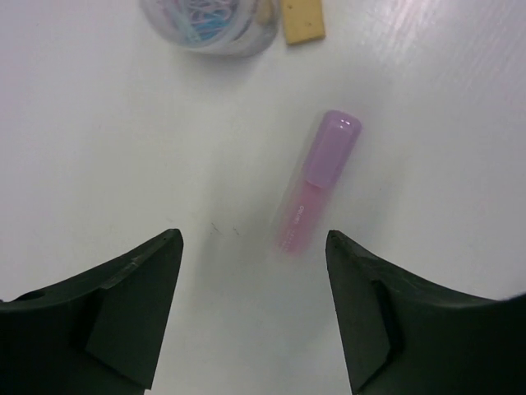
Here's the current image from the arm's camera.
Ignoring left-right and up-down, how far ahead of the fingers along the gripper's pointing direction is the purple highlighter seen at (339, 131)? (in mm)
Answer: 77
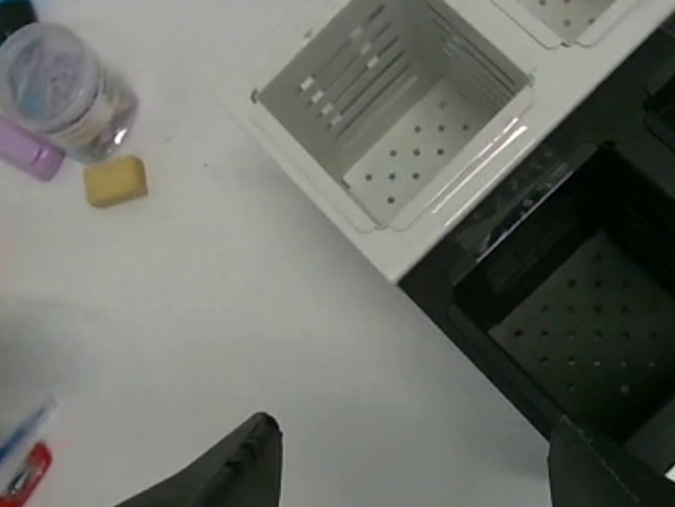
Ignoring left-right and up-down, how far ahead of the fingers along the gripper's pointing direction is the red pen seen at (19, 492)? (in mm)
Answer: 120
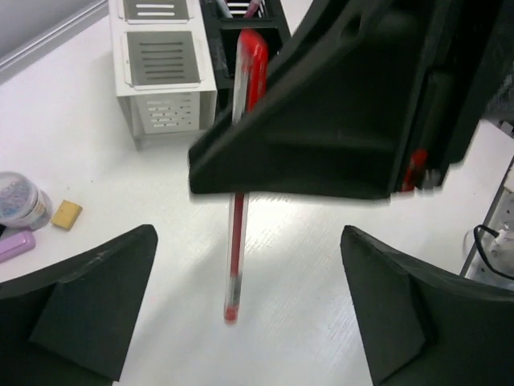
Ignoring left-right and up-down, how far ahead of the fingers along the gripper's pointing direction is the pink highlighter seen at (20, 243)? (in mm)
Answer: 108
